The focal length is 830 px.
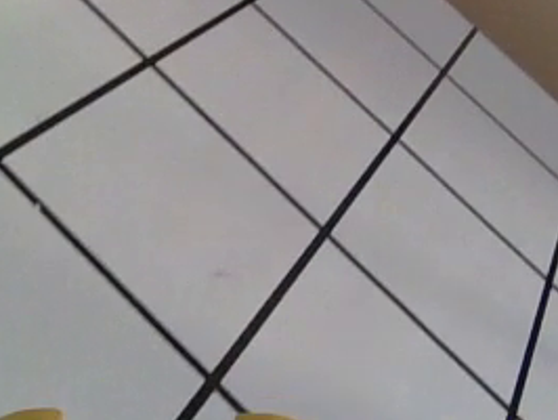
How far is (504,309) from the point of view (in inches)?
15.33

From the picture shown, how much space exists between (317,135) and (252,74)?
0.04 meters

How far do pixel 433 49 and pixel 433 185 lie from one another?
0.439 feet

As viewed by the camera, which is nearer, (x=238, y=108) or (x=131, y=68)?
(x=131, y=68)

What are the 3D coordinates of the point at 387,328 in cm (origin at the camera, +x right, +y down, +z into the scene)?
(4.0, 4.5, 33.2)

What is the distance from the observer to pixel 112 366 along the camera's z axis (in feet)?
0.80

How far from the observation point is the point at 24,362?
0.23 m

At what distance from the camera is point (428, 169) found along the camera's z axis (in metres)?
0.43

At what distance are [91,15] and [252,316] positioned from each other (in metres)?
0.14

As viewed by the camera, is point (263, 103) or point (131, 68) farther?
point (263, 103)

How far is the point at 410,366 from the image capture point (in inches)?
12.88

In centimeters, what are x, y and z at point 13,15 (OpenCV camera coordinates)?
(-10.1, -7.5, 30.4)

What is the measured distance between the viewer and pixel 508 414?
34.7cm

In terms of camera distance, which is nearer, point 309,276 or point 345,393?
point 345,393

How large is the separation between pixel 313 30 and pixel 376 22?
0.07 m

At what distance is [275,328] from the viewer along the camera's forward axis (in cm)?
29.5

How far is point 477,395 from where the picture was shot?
342 mm

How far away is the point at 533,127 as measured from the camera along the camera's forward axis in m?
0.53

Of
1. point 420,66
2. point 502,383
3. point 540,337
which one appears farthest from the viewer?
point 420,66

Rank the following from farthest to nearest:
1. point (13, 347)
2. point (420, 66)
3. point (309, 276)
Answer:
point (420, 66)
point (309, 276)
point (13, 347)

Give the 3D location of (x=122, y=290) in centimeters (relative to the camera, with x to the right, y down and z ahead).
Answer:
(-5.0, 2.6, 26.2)

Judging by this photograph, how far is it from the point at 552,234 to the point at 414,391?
0.18 meters

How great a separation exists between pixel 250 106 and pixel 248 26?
5.9 cm
